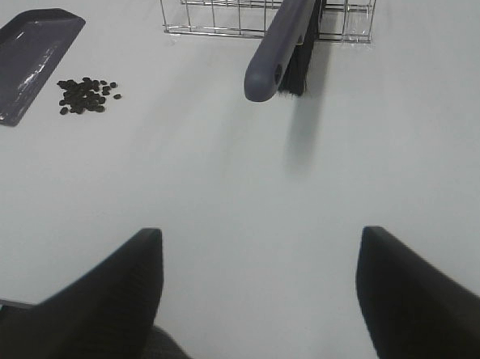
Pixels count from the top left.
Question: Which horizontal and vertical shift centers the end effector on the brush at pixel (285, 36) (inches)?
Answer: 1.1 right, 1.5 up

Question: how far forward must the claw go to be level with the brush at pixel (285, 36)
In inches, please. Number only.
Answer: 10.8

